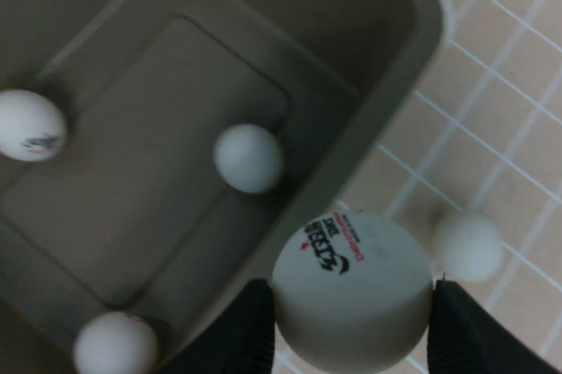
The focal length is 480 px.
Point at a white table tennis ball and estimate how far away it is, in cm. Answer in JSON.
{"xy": [32, 118], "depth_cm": 25.8}
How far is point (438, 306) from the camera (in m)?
0.103
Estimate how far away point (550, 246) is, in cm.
31.1
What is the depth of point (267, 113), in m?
0.316
